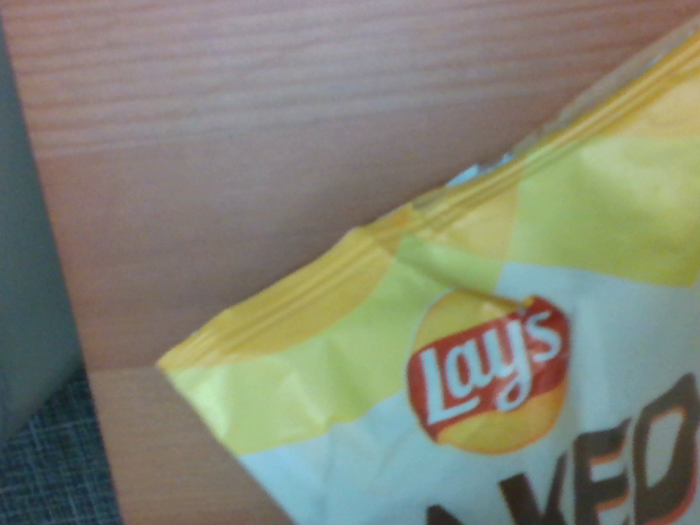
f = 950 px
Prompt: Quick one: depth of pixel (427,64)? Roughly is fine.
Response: Pixel (427,64) appears at a camera distance of 17 centimeters.

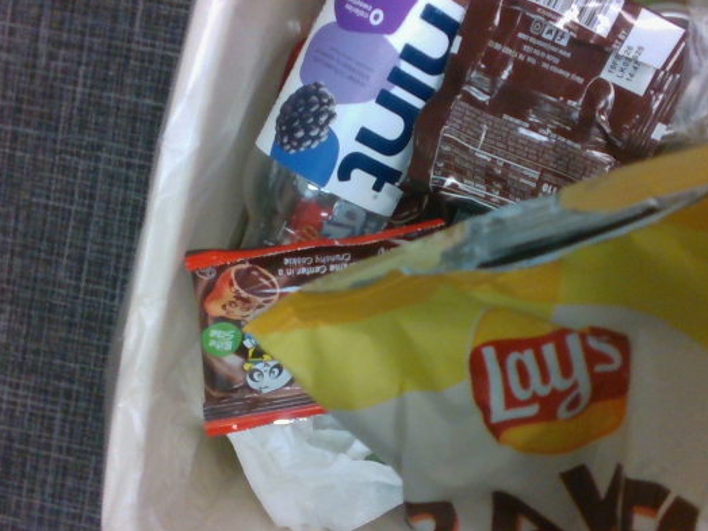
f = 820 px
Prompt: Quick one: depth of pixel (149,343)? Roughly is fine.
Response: Pixel (149,343) appears at a camera distance of 30 centimeters.

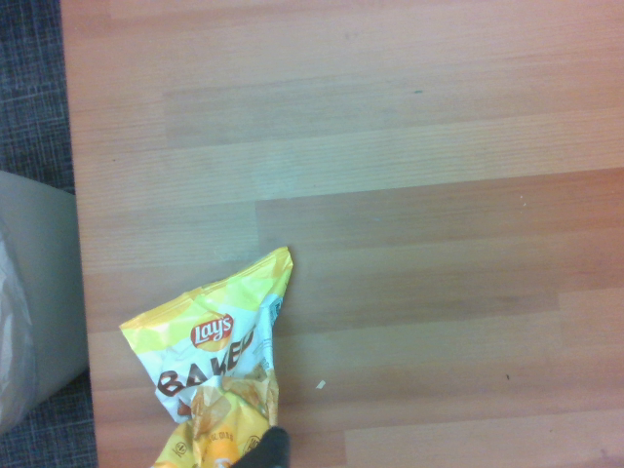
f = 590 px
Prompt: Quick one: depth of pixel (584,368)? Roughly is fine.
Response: Pixel (584,368) appears at a camera distance of 44 centimeters.

